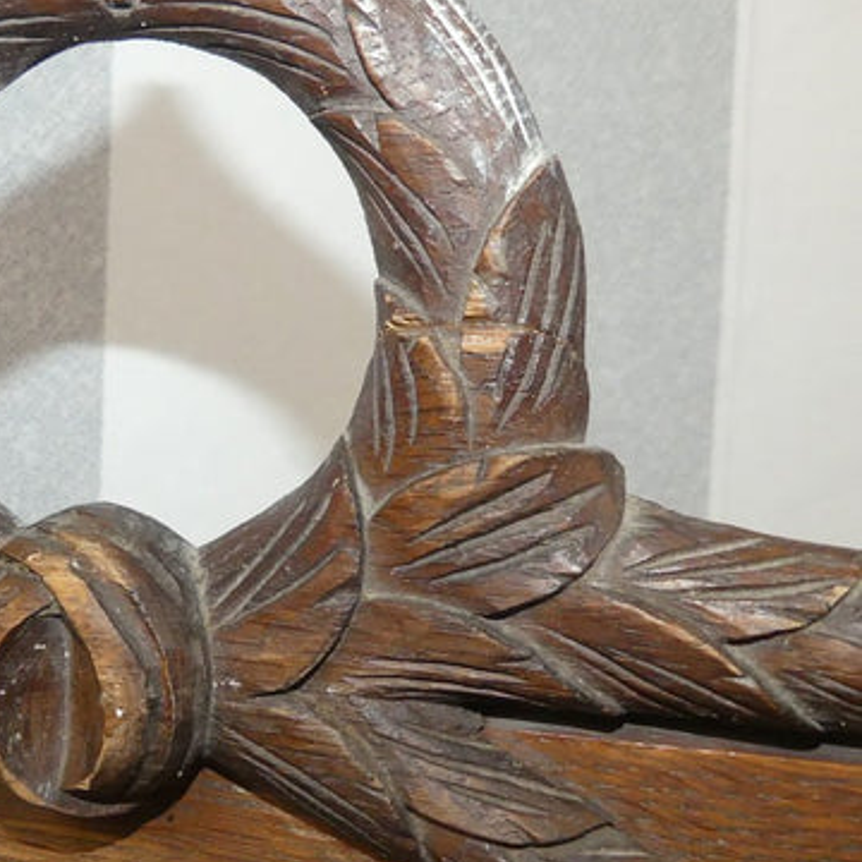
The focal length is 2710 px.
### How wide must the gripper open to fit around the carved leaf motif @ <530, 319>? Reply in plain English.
The carved leaf motif @ <530, 319> is approximately 2.1 centimetres in width.

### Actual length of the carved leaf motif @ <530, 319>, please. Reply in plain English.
The actual length of the carved leaf motif @ <530, 319> is close to 4.8 centimetres.

